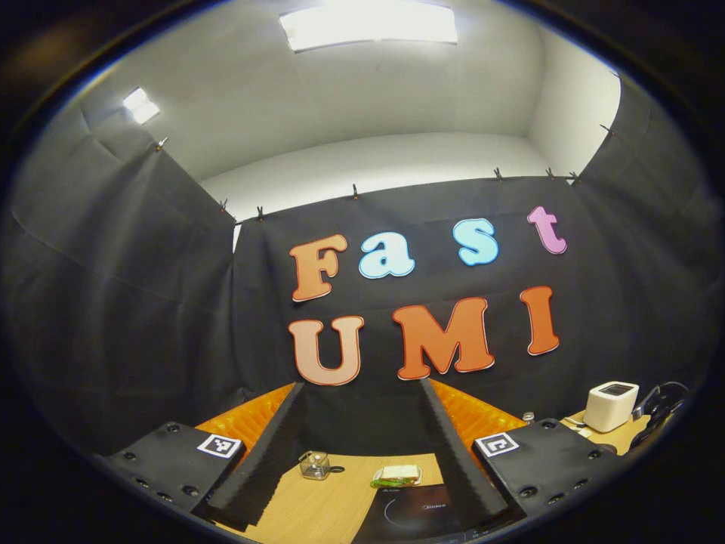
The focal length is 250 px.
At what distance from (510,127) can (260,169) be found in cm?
322.5

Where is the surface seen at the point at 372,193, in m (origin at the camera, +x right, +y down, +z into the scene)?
(0.053, -0.451, 1.156)

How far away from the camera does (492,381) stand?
2.287 feet

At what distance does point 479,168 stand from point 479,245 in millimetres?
1723

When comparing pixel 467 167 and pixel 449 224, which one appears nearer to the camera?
pixel 449 224

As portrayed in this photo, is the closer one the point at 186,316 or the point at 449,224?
the point at 186,316

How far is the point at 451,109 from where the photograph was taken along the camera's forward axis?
2008 millimetres

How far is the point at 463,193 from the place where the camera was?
3.392 feet

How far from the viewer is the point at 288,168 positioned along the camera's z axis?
7.813 ft

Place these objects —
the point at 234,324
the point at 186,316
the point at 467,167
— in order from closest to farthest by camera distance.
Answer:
the point at 186,316 → the point at 234,324 → the point at 467,167

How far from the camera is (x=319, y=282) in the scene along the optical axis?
3.295ft

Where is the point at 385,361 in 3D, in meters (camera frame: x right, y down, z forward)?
(0.087, 0.375, 0.834)

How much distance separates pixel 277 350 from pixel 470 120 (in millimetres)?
3203

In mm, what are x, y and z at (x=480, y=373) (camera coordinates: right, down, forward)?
(428, 412, 723)

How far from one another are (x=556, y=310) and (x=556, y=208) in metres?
0.592

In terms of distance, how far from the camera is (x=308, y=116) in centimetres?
204.0

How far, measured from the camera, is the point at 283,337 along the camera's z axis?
96.9 cm

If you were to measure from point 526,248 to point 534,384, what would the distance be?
629mm

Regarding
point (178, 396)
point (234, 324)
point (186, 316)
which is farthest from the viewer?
point (234, 324)

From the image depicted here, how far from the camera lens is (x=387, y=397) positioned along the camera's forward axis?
782 millimetres

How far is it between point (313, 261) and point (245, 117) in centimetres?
222.9

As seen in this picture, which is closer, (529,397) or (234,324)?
(529,397)

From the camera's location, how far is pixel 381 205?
110.6 cm
